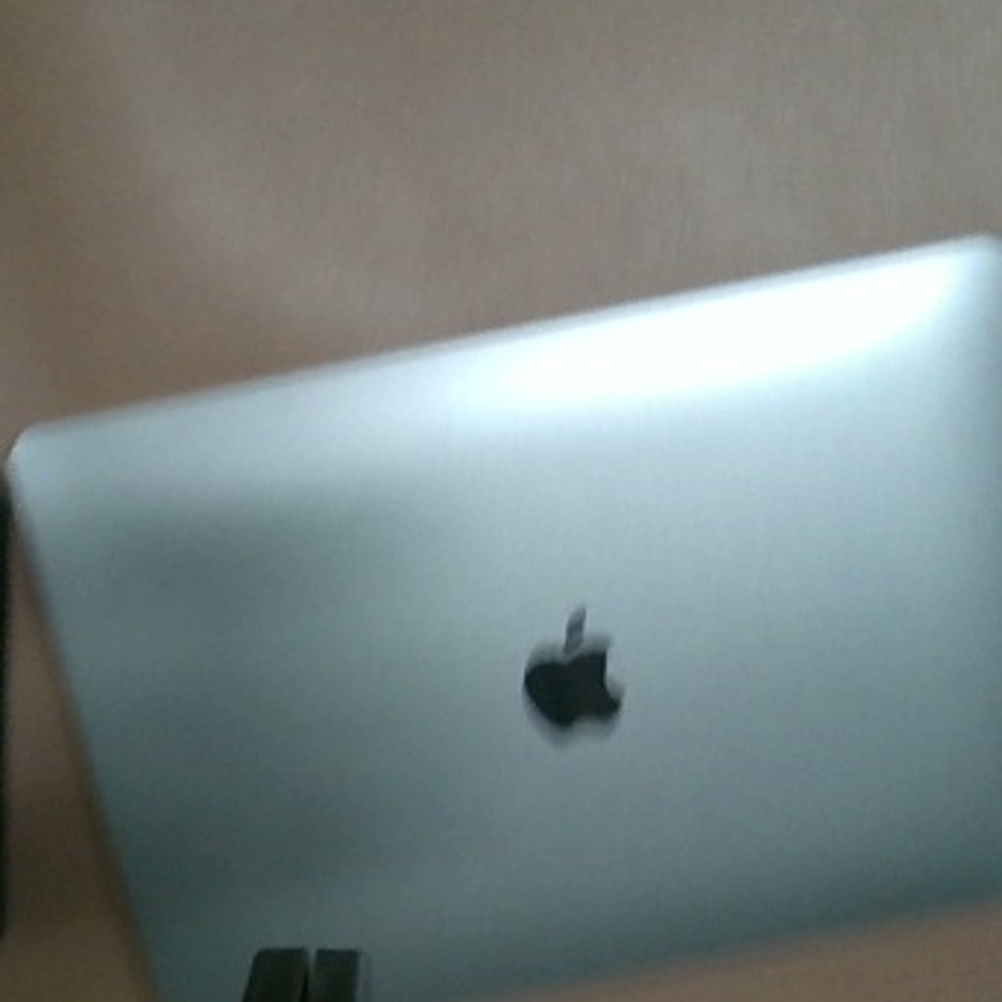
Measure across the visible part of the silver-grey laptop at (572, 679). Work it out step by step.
Physical size ~ 20.8 cm
Endpoints: (502, 333), (630, 965)
Size in the image = sqrt((630 - 502)**2 + (965 - 333)**2) = 645 px
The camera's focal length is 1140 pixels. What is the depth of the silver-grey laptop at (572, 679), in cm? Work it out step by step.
Depth = focal length * physical size / size in the image = 1140 * 20.8 / 645 = 36.8 cm
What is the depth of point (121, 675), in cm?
35.1
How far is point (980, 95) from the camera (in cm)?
33.0
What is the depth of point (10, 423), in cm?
34.3
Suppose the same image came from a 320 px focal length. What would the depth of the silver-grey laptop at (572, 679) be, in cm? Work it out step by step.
Depth = focal length * physical size / size in the image = 320 * 20.8 / 645 = 10.3 cm
